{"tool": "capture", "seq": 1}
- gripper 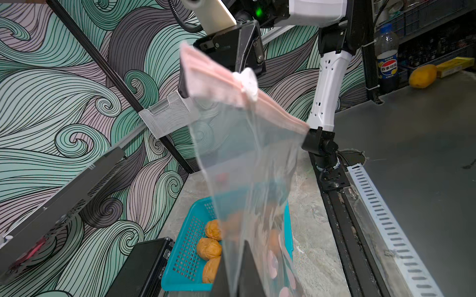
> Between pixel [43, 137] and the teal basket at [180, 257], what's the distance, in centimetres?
60.4 cm
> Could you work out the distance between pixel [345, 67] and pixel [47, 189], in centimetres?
95.4 cm
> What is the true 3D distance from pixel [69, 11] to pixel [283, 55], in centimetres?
93.0 cm
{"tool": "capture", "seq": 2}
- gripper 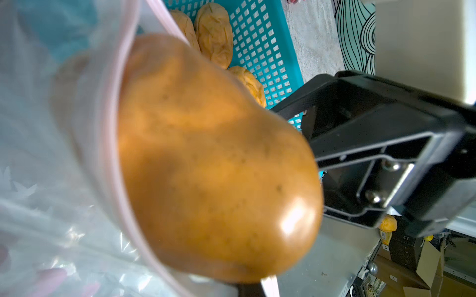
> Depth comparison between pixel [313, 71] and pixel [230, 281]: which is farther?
pixel [313, 71]
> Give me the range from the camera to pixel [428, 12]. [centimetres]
7.3 cm
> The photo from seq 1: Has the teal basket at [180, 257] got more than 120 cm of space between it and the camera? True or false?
false
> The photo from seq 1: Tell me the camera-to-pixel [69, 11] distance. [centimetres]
71.5 cm
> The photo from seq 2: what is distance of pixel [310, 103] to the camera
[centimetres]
12.5 cm
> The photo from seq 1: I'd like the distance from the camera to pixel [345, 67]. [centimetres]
42.7 cm
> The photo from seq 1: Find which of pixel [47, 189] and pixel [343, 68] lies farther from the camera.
pixel [47, 189]
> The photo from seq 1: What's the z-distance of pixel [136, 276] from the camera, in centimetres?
56.3 cm
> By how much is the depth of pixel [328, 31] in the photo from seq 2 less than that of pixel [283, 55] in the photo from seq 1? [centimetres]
21.6 cm
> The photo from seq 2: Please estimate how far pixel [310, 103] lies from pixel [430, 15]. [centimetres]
6.3 cm
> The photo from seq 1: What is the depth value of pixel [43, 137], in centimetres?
57.0 cm
